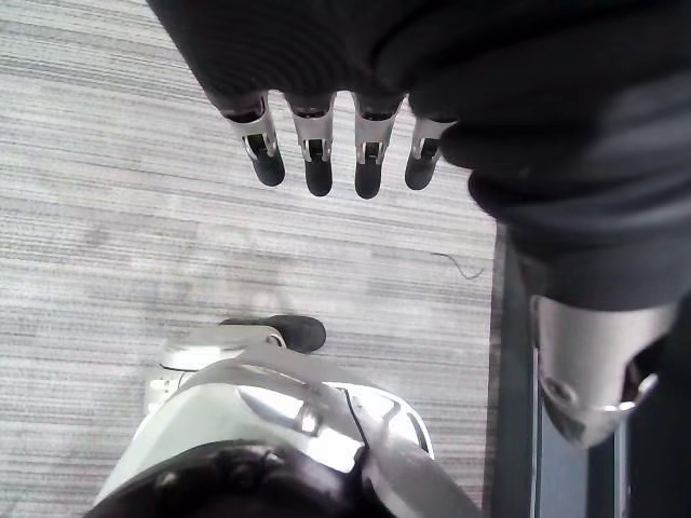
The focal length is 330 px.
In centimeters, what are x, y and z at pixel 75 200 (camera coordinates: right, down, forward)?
(-43.9, -10.6, 51.4)

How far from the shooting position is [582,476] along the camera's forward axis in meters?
0.51

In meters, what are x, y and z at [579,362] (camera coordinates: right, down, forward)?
(0.054, 0.023, 0.080)

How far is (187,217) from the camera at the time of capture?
1.792 ft

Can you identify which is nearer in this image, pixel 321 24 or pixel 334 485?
pixel 321 24

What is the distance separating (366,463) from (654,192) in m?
0.13

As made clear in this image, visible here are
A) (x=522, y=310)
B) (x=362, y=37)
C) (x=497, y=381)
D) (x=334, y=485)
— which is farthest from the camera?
(x=497, y=381)

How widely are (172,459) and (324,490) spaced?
0.06 meters

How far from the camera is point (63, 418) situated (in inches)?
19.03

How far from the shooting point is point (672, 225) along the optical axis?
0.186 ft

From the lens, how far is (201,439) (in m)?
0.14

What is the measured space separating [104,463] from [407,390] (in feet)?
1.61

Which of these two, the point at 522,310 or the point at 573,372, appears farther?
the point at 522,310

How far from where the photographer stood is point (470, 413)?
0.63 metres

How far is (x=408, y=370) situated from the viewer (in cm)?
60.8

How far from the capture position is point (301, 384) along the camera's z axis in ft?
0.61

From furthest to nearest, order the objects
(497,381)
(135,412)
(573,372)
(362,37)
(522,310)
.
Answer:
(497,381)
(522,310)
(135,412)
(573,372)
(362,37)

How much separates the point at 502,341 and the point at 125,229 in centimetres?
69.5

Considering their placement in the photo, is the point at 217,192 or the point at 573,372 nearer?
the point at 573,372

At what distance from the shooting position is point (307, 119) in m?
0.13

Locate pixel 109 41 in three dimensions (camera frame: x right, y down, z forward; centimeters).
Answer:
(-41.5, -38.2, 55.1)

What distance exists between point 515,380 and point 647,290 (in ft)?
1.96

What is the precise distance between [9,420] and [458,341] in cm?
72.5
